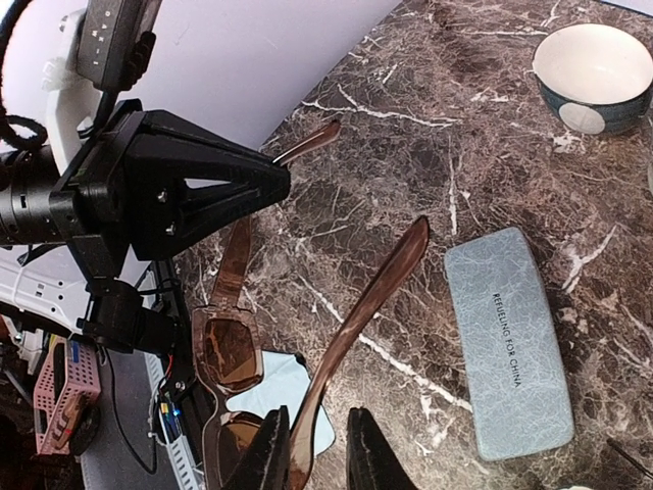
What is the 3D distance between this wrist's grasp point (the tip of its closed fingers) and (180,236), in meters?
0.12

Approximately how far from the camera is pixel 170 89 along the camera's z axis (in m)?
0.48

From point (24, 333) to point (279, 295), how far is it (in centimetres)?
117.6

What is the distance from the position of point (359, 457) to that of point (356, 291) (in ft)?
0.89

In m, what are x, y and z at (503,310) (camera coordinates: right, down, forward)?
(0.128, 0.044, 0.214)

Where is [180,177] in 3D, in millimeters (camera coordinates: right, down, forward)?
(-61, -31, 146)

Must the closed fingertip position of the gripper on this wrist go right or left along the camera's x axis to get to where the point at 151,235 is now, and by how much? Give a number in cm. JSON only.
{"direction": "left", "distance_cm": 8.4}

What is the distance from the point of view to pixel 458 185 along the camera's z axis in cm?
31.3

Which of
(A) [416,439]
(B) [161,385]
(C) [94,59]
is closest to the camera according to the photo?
(C) [94,59]

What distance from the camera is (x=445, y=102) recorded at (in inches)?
14.26

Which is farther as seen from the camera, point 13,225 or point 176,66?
point 176,66

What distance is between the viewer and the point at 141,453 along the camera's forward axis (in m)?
0.43

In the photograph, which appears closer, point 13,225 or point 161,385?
point 13,225

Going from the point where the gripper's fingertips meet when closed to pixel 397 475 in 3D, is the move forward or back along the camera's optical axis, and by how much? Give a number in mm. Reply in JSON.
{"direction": "back", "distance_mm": 34}

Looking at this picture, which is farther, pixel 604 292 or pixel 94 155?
pixel 604 292

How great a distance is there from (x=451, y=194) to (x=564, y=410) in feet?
0.71

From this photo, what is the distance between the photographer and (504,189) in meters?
0.28

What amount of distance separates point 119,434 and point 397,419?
50.5cm

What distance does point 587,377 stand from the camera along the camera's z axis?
18.4 centimetres

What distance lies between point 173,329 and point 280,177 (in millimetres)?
383

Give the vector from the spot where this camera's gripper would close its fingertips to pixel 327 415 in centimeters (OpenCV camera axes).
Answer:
(0.9, 10.5, 20.3)

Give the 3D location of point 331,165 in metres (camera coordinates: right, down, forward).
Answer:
(0.018, -0.101, 0.433)

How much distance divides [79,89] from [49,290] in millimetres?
335

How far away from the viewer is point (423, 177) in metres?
0.34

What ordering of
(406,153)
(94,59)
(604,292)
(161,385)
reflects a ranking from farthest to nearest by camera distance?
(161,385) > (406,153) > (604,292) > (94,59)

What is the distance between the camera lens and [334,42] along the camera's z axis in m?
0.54

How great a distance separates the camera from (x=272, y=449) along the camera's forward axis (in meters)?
0.07
